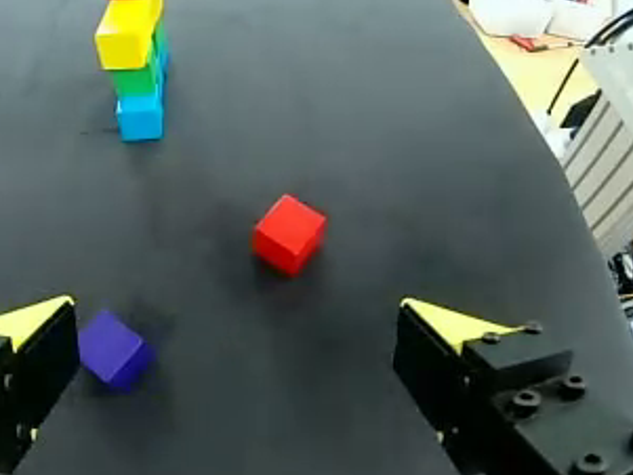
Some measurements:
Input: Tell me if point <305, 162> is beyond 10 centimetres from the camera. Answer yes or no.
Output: Yes
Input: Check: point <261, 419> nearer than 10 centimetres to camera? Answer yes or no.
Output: No
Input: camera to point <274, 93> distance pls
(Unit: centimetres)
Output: Approx. 35.3 centimetres
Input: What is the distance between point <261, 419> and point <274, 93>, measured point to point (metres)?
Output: Approx. 0.253 metres
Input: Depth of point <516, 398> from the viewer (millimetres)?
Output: Approx. 71 millimetres
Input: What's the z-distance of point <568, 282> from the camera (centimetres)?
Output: Approx. 29.0 centimetres
